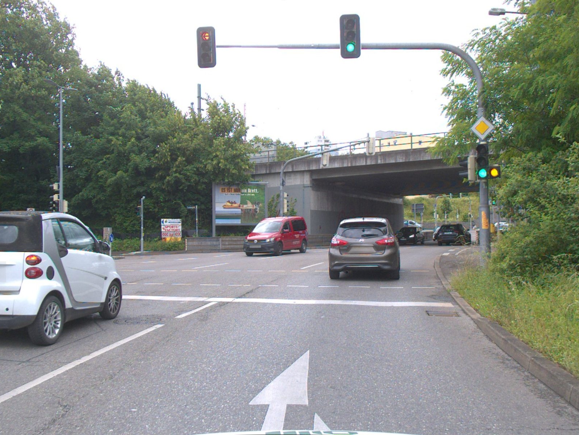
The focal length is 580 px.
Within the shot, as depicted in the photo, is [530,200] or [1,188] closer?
[530,200]

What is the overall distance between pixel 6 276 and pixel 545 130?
39.7 feet

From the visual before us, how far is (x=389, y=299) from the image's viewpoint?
10916 millimetres

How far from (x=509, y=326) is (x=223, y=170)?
106 ft

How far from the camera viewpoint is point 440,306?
9993 millimetres

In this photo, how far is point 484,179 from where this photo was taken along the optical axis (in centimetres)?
1378

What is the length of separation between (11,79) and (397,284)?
119ft

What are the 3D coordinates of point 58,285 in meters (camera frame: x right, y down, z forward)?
(-2.78, 0.78, 6.98)

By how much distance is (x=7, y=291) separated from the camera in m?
6.68

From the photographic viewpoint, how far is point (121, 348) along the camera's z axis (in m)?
6.75

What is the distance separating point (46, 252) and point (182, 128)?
3440 centimetres

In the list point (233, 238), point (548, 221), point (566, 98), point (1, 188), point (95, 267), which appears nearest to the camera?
point (95, 267)

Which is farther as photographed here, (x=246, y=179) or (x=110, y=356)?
(x=246, y=179)

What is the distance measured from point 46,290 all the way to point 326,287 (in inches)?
281

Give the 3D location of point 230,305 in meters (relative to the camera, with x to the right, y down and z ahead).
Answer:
(-1.03, 1.46, 10.19)

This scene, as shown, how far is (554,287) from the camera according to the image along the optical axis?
29.5ft

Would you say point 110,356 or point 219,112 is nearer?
point 110,356

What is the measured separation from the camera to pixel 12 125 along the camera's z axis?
44.8 meters

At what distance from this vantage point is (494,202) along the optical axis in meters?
11.2

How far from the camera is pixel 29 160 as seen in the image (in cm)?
4591

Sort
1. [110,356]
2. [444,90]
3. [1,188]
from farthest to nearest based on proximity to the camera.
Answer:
[1,188] > [444,90] > [110,356]

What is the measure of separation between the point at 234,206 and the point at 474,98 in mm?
25802

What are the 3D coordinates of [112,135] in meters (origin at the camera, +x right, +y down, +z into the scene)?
(-12.45, -5.49, 40.79)
